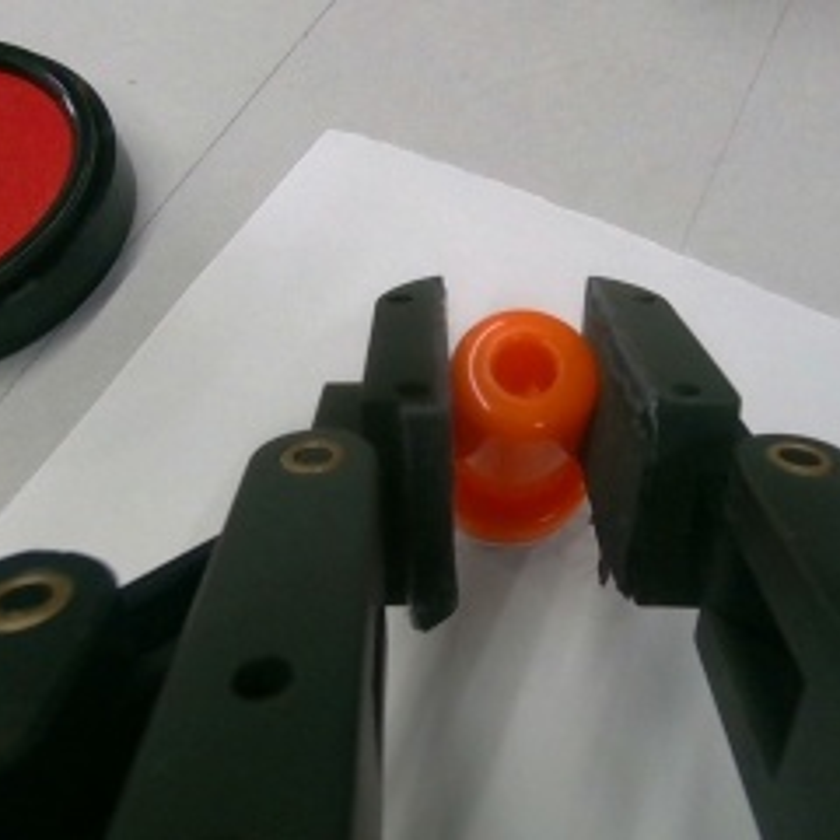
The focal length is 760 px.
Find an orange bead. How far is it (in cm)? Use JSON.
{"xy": [519, 362], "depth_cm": 10.1}
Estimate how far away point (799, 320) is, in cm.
13.3
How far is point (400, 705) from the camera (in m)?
0.10
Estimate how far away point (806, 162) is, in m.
0.15
